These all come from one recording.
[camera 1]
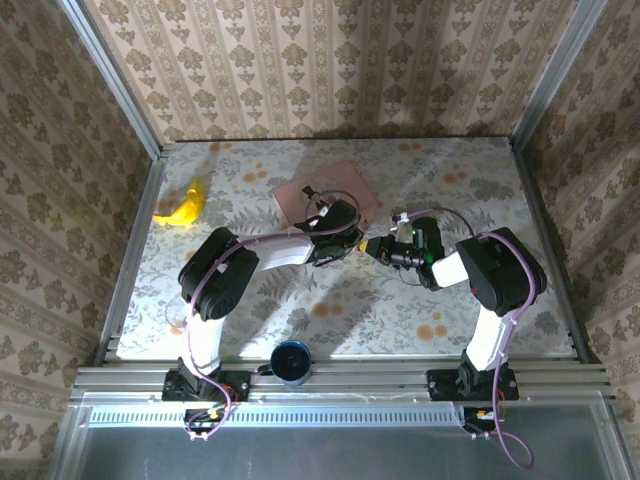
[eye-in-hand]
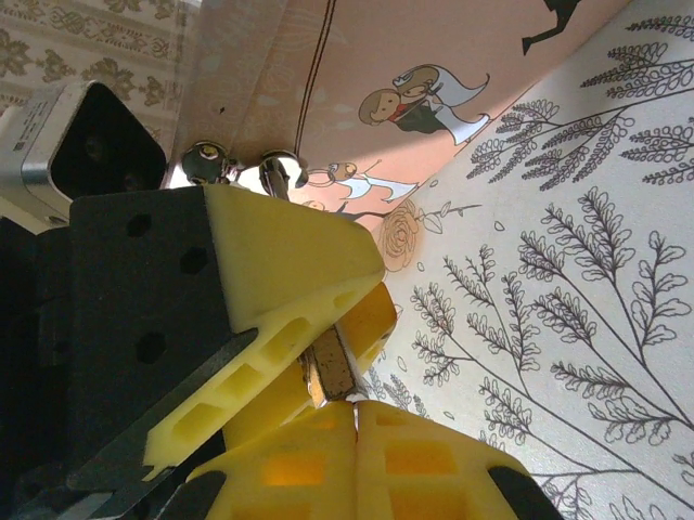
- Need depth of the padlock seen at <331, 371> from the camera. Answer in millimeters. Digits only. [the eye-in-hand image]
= 90
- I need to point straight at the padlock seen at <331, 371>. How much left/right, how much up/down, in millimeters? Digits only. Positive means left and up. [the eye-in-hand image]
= [5, 12]
